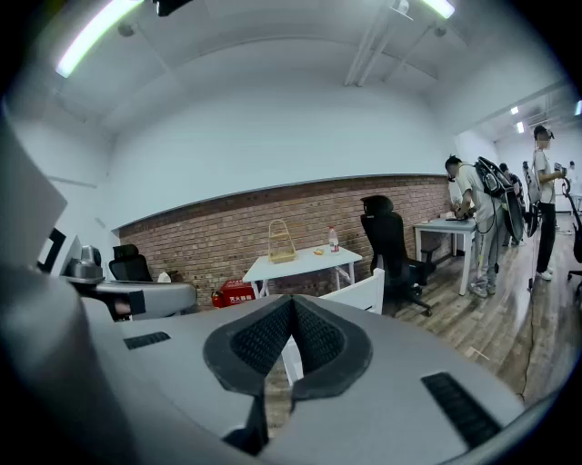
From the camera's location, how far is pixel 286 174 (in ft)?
4.209

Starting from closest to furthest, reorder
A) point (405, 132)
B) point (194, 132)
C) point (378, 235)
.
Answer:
point (378, 235) → point (194, 132) → point (405, 132)

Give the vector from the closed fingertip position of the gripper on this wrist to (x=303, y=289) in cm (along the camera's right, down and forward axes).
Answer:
(13.4, 62.5, 136.0)

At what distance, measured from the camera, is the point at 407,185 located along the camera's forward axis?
59.03 inches

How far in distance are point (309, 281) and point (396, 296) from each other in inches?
41.77

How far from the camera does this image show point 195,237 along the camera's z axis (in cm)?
138.5

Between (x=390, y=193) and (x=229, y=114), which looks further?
(x=390, y=193)

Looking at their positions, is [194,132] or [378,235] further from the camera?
[194,132]

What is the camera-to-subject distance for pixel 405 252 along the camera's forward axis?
915 mm

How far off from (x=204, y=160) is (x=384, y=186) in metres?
2.084

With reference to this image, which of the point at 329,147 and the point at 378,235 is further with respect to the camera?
the point at 329,147

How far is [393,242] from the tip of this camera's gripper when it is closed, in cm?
117.4

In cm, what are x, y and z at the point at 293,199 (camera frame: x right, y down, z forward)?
(1.4, -31.0, 142.7)

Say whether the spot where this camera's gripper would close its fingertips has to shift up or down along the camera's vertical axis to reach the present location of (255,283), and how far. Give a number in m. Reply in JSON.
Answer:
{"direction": "down", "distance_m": 0.343}

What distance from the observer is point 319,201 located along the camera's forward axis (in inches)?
56.76

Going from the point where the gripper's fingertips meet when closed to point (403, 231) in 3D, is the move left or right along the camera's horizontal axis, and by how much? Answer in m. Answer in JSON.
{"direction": "right", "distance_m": 0.826}

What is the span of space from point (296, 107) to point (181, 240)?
2.027 m

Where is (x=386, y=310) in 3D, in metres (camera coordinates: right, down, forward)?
(0.990, 0.859, 1.164)

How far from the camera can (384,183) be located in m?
1.477

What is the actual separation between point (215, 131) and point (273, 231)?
1.288 meters

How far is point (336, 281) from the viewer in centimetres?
148.3

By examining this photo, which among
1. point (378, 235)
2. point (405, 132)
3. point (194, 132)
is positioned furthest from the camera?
point (405, 132)

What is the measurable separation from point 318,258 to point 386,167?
1329 mm

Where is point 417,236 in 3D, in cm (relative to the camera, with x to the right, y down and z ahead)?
(172.5, 10.8, 150.5)

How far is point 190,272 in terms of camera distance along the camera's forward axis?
1393mm

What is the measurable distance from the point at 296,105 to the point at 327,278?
1.993 m

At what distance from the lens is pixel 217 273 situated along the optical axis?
141.1 cm
